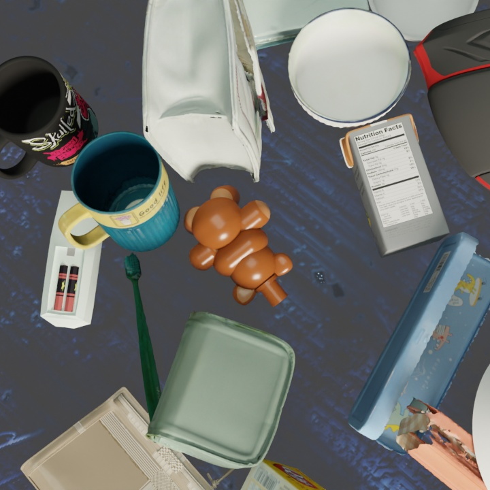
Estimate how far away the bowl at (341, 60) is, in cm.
62.8
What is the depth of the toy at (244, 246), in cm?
62.1
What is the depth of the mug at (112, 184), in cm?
60.0
